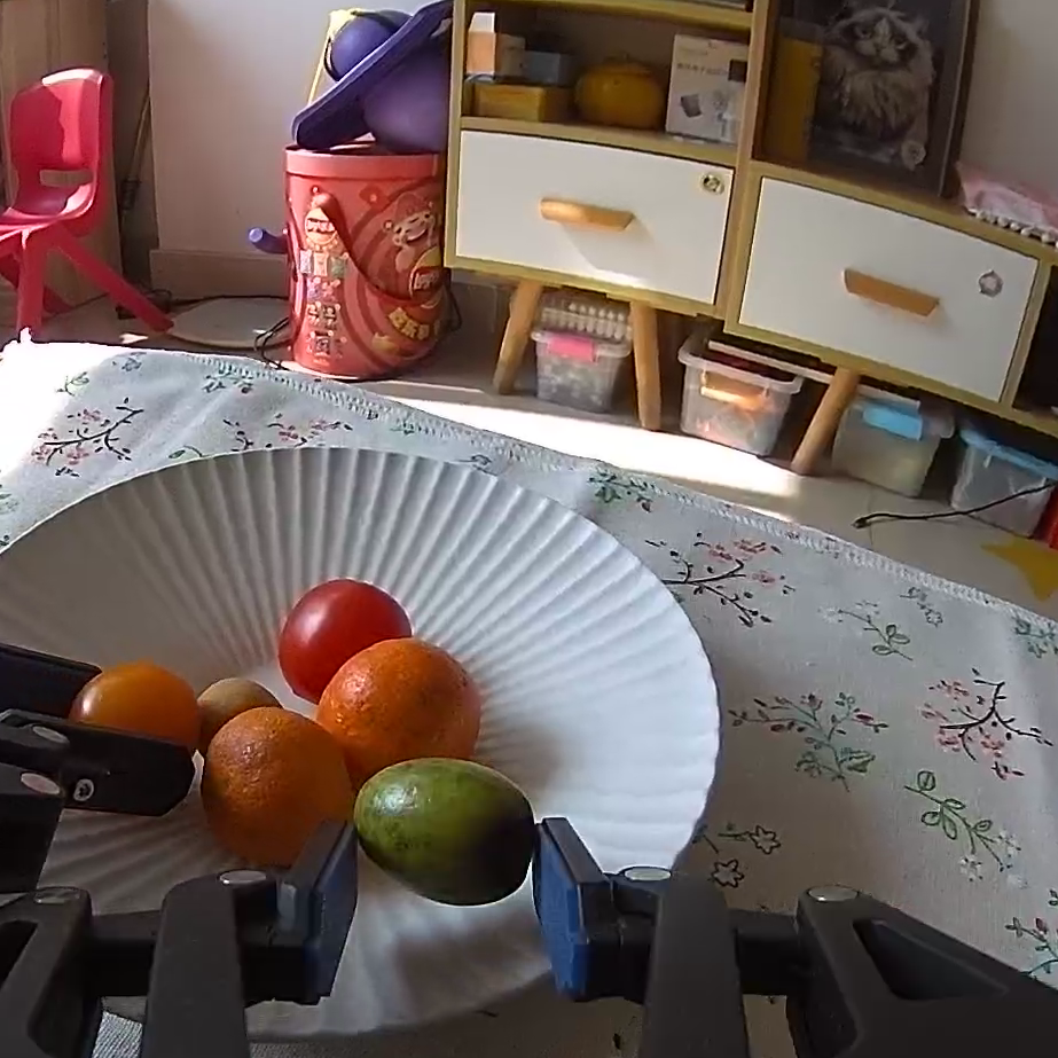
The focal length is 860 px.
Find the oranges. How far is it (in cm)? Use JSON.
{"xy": [401, 705], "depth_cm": 20.1}
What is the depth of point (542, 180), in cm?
97.8
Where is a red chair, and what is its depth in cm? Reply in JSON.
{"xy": [38, 206], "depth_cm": 125.5}
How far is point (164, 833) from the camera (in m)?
0.197
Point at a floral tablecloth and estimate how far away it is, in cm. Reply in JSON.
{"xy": [966, 711], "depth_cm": 27.1}
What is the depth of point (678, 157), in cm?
89.2
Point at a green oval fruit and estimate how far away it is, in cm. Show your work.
Pixel: (445, 829)
Opposite edges: (427, 897), (461, 760)
Apparent span = √((461 - 427)² + (897 - 760)²) = 141 px
Actual span ≈ 2.4 cm
Distance = focal length · actual span / apparent span = 860 · 2.4 / 141 = 14.6 cm
